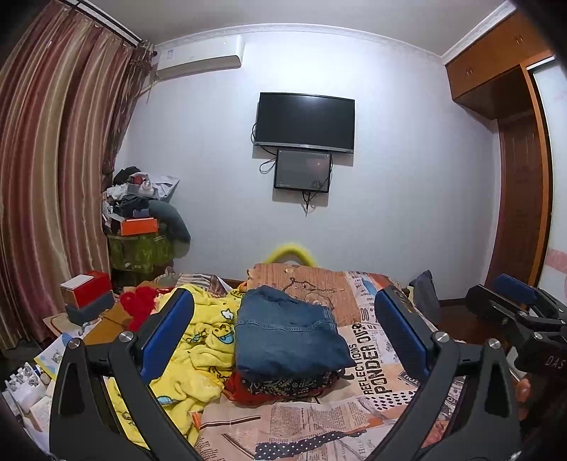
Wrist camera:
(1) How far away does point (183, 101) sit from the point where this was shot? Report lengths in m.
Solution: 1.550
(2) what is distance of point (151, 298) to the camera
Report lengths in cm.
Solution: 58.6
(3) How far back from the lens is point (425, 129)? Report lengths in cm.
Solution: 144.9
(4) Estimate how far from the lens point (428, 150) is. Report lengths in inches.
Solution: 58.2
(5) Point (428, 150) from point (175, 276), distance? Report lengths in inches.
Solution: 83.4
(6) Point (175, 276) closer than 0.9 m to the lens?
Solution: no
